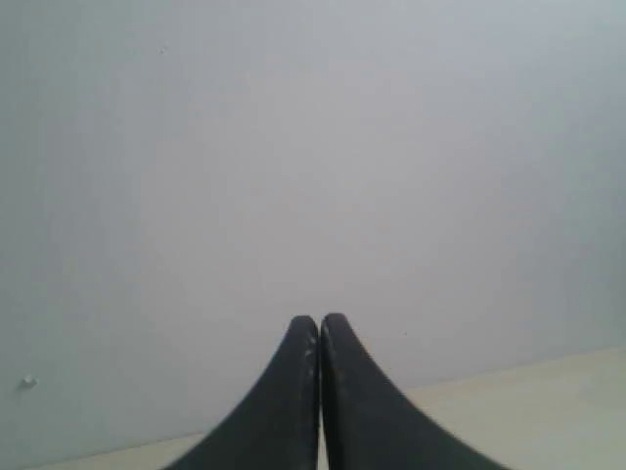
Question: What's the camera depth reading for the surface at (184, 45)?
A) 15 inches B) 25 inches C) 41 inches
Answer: B) 25 inches

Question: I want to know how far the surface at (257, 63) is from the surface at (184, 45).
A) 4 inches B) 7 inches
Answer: A) 4 inches

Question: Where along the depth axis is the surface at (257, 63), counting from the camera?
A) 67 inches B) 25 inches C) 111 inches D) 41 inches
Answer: B) 25 inches

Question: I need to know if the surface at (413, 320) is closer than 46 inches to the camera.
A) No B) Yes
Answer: B) Yes

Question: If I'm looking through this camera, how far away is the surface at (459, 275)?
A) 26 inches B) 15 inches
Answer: A) 26 inches

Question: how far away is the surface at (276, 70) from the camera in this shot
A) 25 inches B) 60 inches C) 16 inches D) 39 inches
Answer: A) 25 inches

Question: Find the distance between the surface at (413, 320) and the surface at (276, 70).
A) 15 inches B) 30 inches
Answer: A) 15 inches

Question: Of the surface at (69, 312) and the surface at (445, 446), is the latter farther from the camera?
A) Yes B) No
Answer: B) No

